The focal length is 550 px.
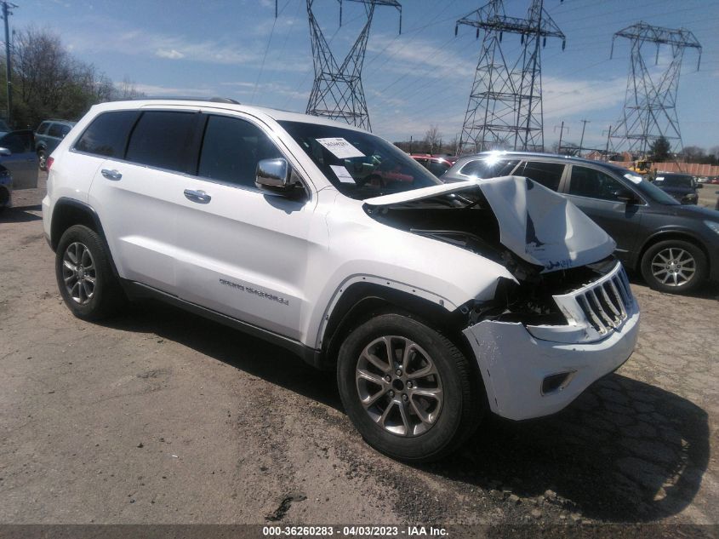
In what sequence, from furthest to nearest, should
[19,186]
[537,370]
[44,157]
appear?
[44,157] > [19,186] > [537,370]

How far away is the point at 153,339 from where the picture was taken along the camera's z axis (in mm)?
4555

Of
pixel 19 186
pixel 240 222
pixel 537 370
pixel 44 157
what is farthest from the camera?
pixel 44 157

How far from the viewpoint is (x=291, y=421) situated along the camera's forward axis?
3355mm

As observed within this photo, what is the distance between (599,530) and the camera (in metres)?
2.53

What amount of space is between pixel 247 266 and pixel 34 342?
2.11m

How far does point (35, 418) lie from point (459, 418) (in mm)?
2451

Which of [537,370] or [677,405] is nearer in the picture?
[537,370]

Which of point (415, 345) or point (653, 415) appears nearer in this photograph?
point (415, 345)

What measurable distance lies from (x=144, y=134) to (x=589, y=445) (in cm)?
390

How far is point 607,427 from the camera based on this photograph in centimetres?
353

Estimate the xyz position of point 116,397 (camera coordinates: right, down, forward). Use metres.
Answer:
(-1.56, 0.82, 3.51)

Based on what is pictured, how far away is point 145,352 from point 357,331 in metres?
2.11

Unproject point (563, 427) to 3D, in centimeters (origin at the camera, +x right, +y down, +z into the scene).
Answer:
(131, 101, 352)

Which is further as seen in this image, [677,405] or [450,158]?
[450,158]

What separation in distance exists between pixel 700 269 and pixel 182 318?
6.57m

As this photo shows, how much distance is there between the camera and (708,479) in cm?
299

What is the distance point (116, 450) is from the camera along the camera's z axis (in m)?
2.93

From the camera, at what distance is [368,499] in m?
2.66

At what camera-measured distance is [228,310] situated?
3660 mm

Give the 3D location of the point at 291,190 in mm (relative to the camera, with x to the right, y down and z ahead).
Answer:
(-413, -481, 3320)

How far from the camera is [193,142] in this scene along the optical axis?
399 cm

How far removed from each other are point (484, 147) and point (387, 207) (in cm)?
3385
